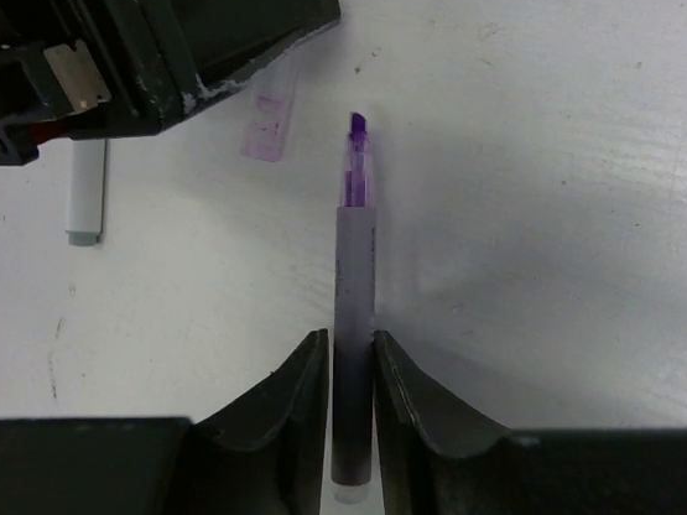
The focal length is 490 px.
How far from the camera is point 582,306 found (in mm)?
123

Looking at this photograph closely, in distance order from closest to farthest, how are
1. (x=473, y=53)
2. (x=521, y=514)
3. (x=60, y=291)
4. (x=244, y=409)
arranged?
(x=521, y=514) < (x=244, y=409) < (x=473, y=53) < (x=60, y=291)

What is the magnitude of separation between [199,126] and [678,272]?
0.516 feet

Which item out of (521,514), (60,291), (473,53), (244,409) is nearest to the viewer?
(521,514)

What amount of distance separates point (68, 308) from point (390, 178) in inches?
6.64

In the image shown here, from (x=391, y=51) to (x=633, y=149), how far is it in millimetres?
71

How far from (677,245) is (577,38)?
5.6 cm

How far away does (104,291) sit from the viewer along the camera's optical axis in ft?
0.697

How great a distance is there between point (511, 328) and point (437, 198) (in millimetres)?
42

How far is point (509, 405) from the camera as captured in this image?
133 mm

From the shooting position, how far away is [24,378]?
0.247 meters

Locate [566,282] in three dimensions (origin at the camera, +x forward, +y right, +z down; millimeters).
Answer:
(125, 58, 7)

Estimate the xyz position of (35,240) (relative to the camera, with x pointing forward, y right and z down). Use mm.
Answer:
(234, -148, -8)

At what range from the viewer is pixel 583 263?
0.123 m

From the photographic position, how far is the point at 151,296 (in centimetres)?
19.8

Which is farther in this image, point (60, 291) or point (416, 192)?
point (60, 291)

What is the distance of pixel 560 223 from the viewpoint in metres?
0.125

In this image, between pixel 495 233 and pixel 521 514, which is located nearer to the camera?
pixel 521 514

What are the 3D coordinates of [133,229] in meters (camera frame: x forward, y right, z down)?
(0.201, -0.086, -0.011)

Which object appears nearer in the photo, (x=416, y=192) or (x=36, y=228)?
(x=416, y=192)

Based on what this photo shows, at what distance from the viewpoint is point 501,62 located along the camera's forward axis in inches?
5.09

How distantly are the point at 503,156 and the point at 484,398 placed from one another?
67mm

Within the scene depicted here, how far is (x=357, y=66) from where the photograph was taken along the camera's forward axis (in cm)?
14.9
